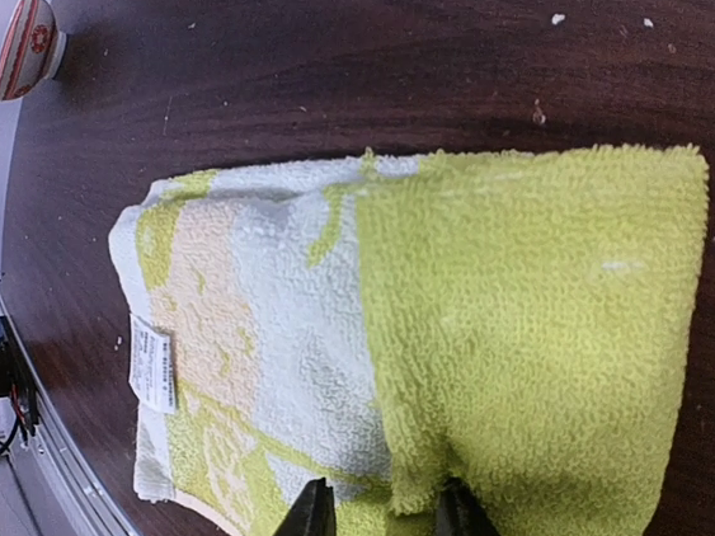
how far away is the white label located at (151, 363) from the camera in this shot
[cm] 14.4
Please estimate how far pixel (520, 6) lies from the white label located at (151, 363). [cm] 16.2
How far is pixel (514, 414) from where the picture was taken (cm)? 7.0
